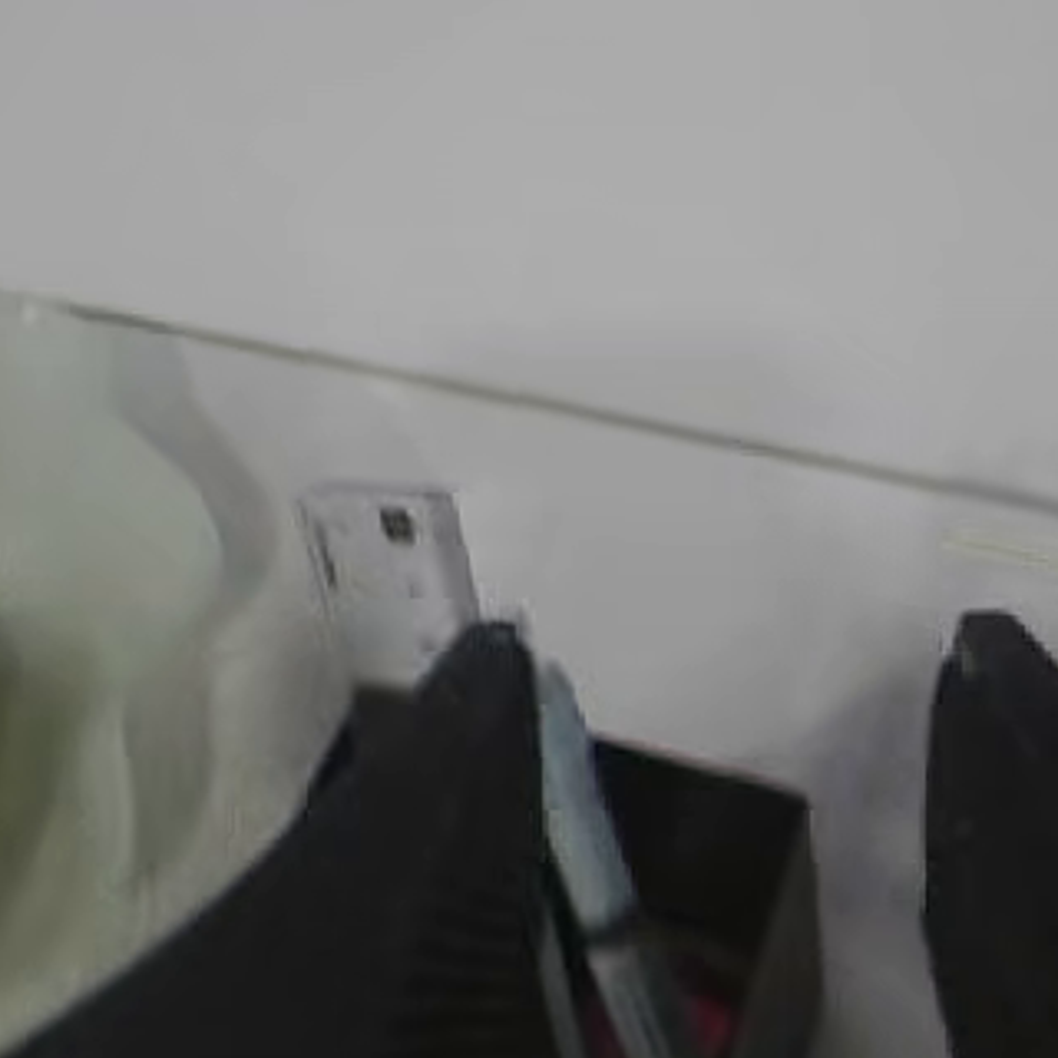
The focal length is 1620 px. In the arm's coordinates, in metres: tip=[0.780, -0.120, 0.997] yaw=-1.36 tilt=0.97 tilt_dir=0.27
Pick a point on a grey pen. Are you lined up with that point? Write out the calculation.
Grey pen: pixel (646, 1006)
Spot straight below the gripper: (785, 983)
Offset right in the image ≈ -0.021 m
Offset up in the image ≈ -0.003 m
Image right, in the arm's axes = (cos(yaw), sin(yaw)) = (cos(-1.36), sin(-1.36)) = (0.209, -0.978)
Image up, in the arm's axes = (-sin(yaw), cos(yaw)) = (0.978, 0.209)
Move = offset right · image right + offset up · image up = -0.021 · (0.209, -0.978) + (-0.003) · (0.978, 0.209) = (-0.007, 0.020) m
New position = tip + move = (0.780, -0.120) + (-0.007, 0.020) = (0.773, -0.100) m
Distance to move = √((-0.007)² + 0.020²) = 0.021 m
Lined up (within 0.02 m)? 0.021 ≥ 0.02, so no
